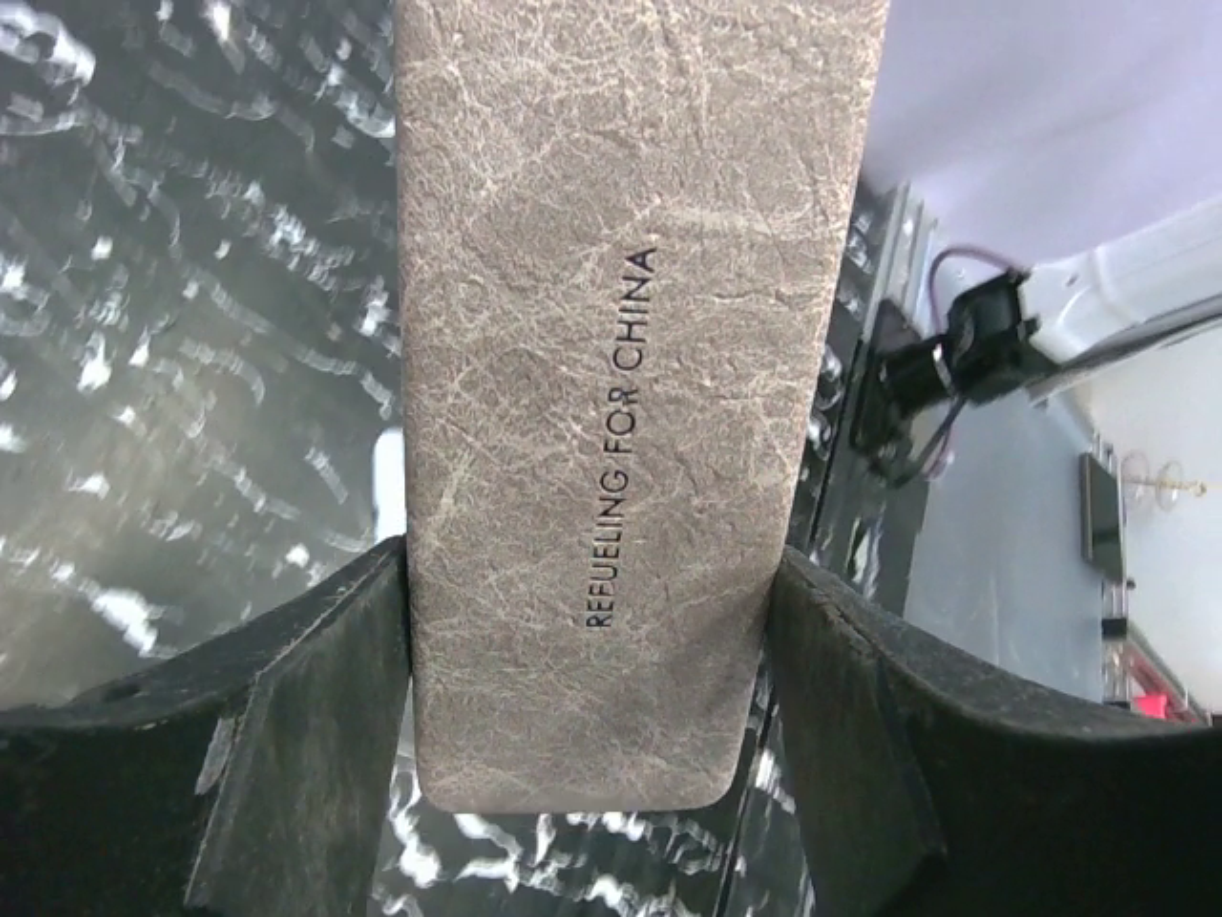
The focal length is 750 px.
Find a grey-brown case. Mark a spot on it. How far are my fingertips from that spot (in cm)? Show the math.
Where the fingertips would meet: pixel (588, 558), depth ≈ 14.9 cm
Grey-brown case: pixel (631, 170), depth ≈ 10.0 cm
Forward = object depth - fingertip depth = 10.0 - 14.9 = -4.9 cm
Right of the fingertips ≈ 0.6 cm
Down from the fingertips ≈ -5.8 cm
Total distance = √(forward² + right² + down²) = √((-4.9)² + 0.6² + (-5.8)²) = 7.6 cm
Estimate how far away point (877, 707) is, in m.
0.08
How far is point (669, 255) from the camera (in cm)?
10.5
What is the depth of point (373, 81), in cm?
42.4
